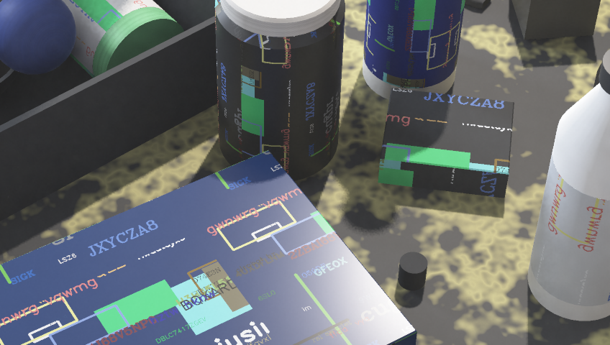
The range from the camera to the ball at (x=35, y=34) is 98 centimeters.
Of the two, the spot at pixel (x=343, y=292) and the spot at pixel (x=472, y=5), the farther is the spot at pixel (x=472, y=5).
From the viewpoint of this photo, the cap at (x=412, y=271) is 93 centimeters away.
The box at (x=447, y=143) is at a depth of 100 centimeters.
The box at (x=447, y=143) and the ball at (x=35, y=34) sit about 28 centimeters from each other.
